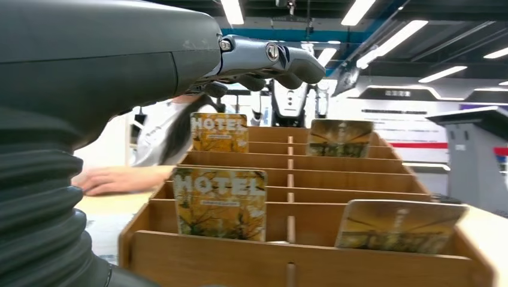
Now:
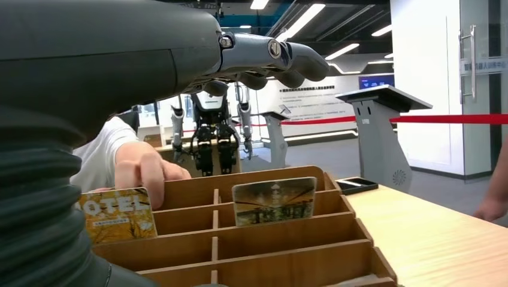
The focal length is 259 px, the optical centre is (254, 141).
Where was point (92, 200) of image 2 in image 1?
[213, 116]
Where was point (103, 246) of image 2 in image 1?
[213, 152]
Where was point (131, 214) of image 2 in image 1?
[236, 133]
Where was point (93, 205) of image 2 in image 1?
[212, 120]
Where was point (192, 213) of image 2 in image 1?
[277, 148]
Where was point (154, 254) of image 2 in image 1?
[247, 166]
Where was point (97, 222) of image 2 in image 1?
[213, 134]
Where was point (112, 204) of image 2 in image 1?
[225, 122]
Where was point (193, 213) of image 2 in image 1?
[278, 149]
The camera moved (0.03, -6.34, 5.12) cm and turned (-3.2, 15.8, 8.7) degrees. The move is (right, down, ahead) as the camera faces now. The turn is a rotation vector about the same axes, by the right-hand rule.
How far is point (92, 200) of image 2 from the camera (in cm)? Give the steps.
Match in image 1: (213, 116)
Lens distortion: small
Corrected for the turn = (213, 116) rotated by (3.2, -15.8, -8.7) degrees = (129, 111)
Disparity in y = 111 − 200 = -89 px
Pixels from centre = 111 − 141 = -30 px
Depth = (focal length × move down − pixels from centre × move ahead) / disparity = (259 × (-6.34) − (-30) × 5.12) / (-89) = (-1642.06 − (-153.6)) / (-89) = -1488.46 / (-89) = 16.7 cm
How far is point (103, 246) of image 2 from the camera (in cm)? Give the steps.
Match in image 1: (213, 152)
Lens distortion: small
Corrected for the turn = (213, 152) rotated by (3.2, -15.8, -8.7) degrees = (136, 150)
Disparity in y = 150 − 246 = -96 px
Pixels from centre = 150 − 141 = 9 px
Depth = (focal length × move down − pixels from centre × move ahead) / disparity = (259 × (-6.34) − 9 × 5.12) / (-96) = (-1642.06 − 46.08) / (-96) = -1688.14 / (-96) = 17.6 cm
